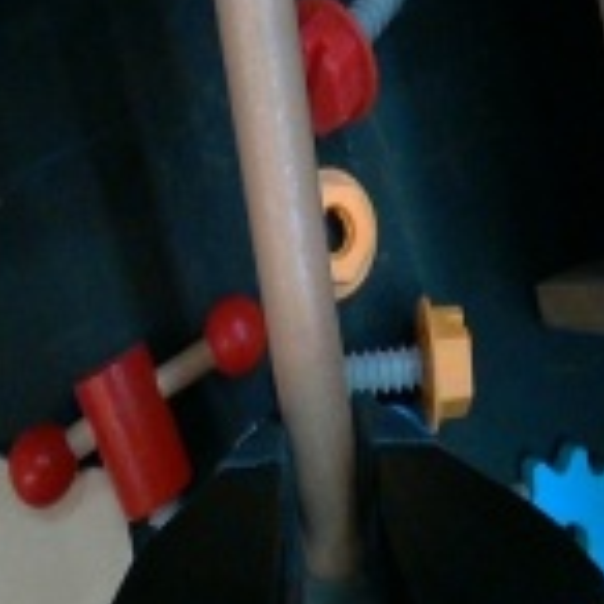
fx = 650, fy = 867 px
Query: How much distance separates the camera from the point at x=469, y=304?
1) 14 cm
2) 24 cm
Result: 2
Query: closer one? the point at x=490, y=568 / the point at x=424, y=250
1) the point at x=490, y=568
2) the point at x=424, y=250
Result: 1
Query: How far does the camera sit from the point at x=424, y=382?
1) 46 cm
2) 201 cm
3) 96 cm
4) 22 cm
Result: 4
Query: Say the depth of the point at x=208, y=428.
1) 23 cm
2) 12 cm
Result: 1
Query: How far off is the point at x=519, y=250 from whoever took this picture?
1) 25 cm
2) 54 cm
3) 37 cm
4) 17 cm
Result: 1
Query: How far does the camera sit from the point at x=217, y=155?
1) 33 cm
2) 23 cm
Result: 2
